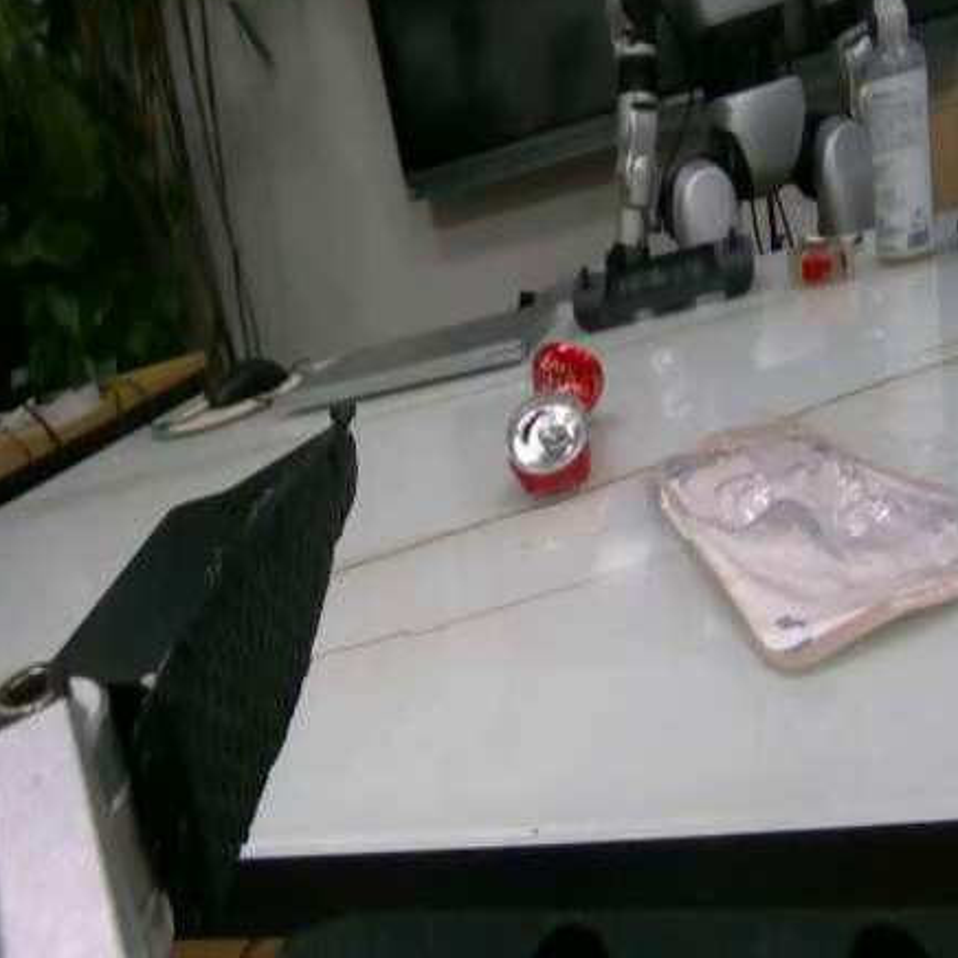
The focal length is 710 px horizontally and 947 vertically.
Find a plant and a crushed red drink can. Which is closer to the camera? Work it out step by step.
Plant: at (51, 227), depth ≈ 224.2 cm
Crushed red drink can: at (550, 429), depth ≈ 45.8 cm
Comparison: 45.8 < 224.2
Closer to the camera: crushed red drink can
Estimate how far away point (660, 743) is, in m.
0.254
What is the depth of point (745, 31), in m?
1.017
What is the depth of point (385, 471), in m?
0.578
